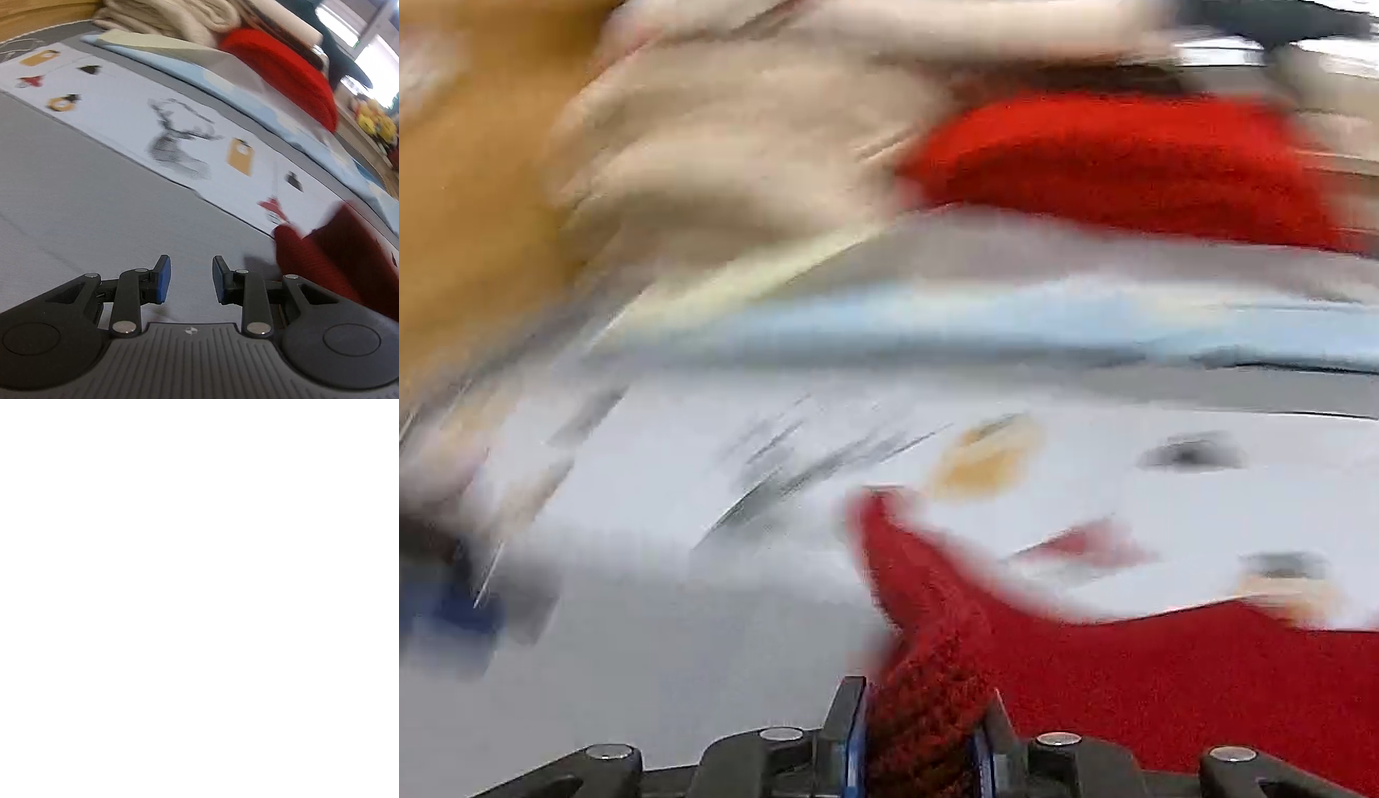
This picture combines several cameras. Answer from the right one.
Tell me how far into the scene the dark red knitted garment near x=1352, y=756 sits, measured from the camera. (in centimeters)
29.9 centimeters from the camera.
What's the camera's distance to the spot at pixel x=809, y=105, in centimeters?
That's 109.2 centimeters.
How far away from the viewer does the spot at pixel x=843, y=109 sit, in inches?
Close to 42.5 inches.
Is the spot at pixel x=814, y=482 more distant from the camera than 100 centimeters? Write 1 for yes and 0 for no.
0
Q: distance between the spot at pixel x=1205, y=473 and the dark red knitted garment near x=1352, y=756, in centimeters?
Roughly 30.0 centimeters.
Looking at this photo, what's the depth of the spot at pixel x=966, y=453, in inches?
It's 25.8 inches away.
